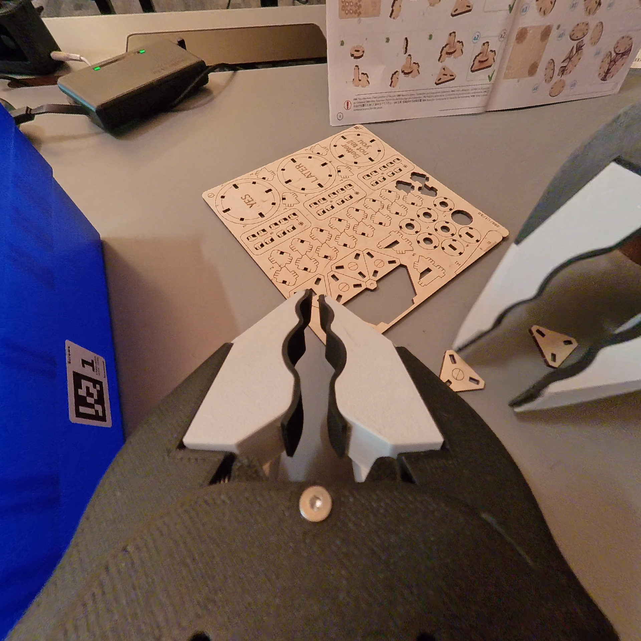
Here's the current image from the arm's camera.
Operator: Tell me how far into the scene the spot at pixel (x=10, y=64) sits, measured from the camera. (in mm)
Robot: Roughly 291 mm.
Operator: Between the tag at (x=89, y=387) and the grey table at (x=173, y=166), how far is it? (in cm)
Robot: roughly 21 cm
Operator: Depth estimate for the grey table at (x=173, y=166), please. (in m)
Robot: It's roughly 0.25 m from the lens.
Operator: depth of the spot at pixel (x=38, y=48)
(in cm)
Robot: 29 cm.
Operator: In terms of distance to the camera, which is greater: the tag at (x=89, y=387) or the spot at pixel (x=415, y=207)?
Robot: I'd go with the spot at pixel (x=415, y=207).
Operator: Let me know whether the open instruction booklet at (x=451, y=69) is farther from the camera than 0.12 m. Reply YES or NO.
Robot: YES
